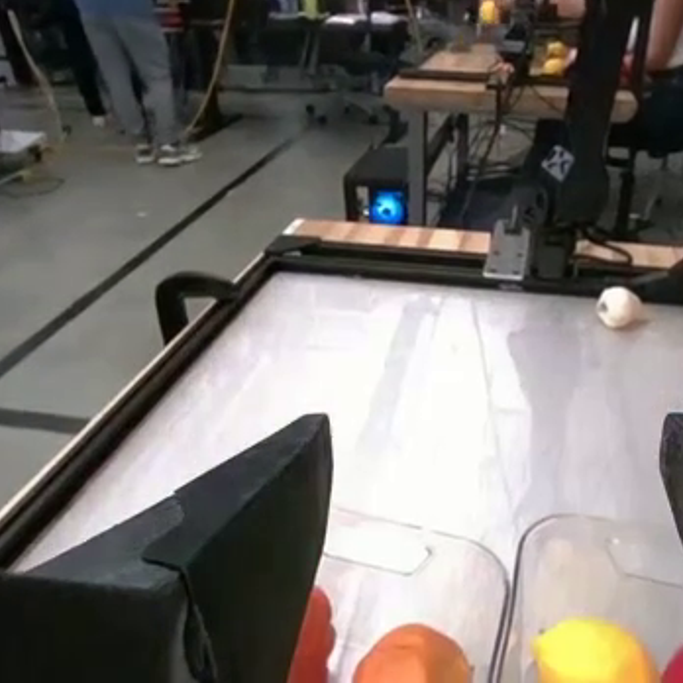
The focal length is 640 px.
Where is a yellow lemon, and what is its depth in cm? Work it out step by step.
Pixel: (585, 652)
Endpoints: (534, 650), (644, 650)
Apparent size = 644 - 534 = 110 px
Real size ~ 6.0 cm
Depth = focal length * real size / apparent size = 640 * 6.0 / 110 = 34.9 cm
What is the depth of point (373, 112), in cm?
484.2
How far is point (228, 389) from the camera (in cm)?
62.3
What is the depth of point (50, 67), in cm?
479.0
